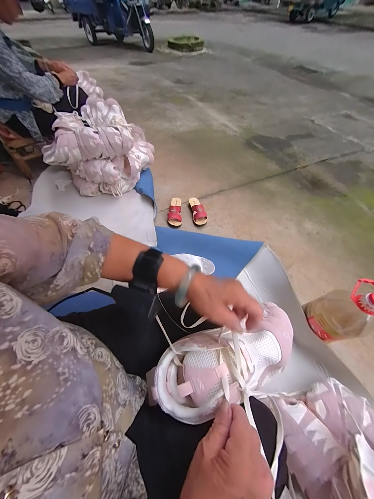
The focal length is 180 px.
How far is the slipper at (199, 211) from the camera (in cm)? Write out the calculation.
Edges: (194, 197), (201, 226)
True size across the line of sight: about 18.1 cm
Apparent size = sqrt((201 - 194)^2 + (226 - 197)^2) = 30 px
Depth = focal length * true size / apparent size = 180 * 18.1 / 30 = 108.6 cm
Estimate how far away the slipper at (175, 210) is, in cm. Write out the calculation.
Edges: (174, 197), (174, 227)
True size across the line of sight: about 18.1 cm
Apparent size = 227 - 197 = 30 px
Depth = focal length * true size / apparent size = 180 * 18.1 / 30 = 108.6 cm
